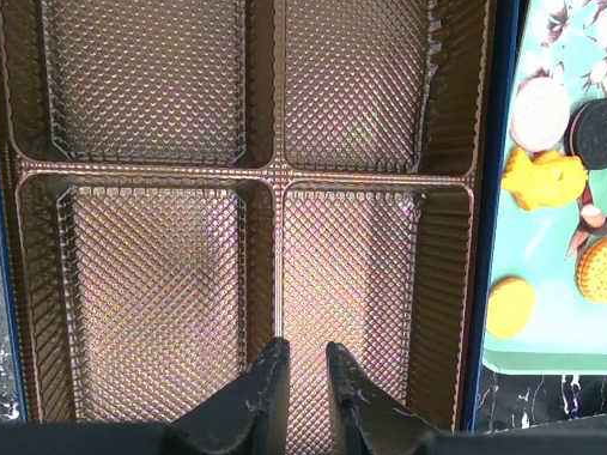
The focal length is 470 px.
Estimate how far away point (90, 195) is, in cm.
21.7
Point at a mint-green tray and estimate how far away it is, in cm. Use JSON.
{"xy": [571, 335], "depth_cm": 35.4}
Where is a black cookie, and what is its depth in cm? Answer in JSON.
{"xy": [598, 135], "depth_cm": 30.3}
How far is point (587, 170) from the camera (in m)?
0.32
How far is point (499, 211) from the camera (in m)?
0.31
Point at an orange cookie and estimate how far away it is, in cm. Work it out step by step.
Position in the image: (606, 272)
Edges: (606, 238), (606, 302)
Size in the image = 302 - 238 = 64 px
Actual size ≈ 4.7 cm
Distance from the camera = focal length * actual size / size in the image = 470 * 4.7 / 64 = 34.5 cm
